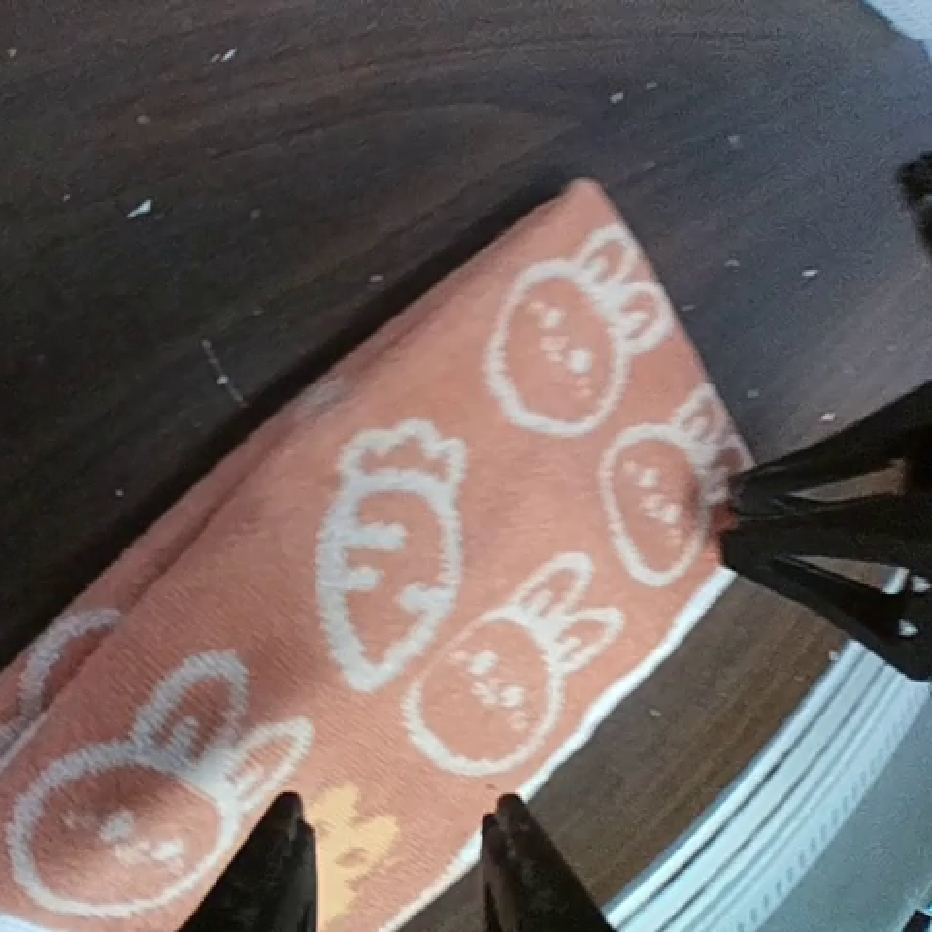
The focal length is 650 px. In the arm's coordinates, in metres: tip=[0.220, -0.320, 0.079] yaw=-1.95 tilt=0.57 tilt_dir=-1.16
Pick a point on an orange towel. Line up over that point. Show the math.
Orange towel: pixel (406, 597)
Spot straight below the gripper: (312, 725)
Gap right in the picture ≈ 0.024 m
Gap up in the picture ≈ 0.027 m
Picture right, in the arm's axes = (cos(yaw), sin(yaw)) = (cos(-1.95), sin(-1.95)) = (-0.370, -0.929)
Picture up, in the arm's axes = (-sin(yaw), cos(yaw)) = (0.929, -0.370)
Move = gap right × picture right + gap up × picture up = 0.024 × (-0.370, -0.929) + 0.027 × (0.929, -0.370) = (0.016, -0.032) m
New position = tip + move = (0.220, -0.320) + (0.016, -0.032) = (0.236, -0.352) m
Length of the move = √(0.016² + (-0.032)²) = 0.036 m
Lined up before moving (within 0.02 m)? 0.036 ≥ 0.02, so no
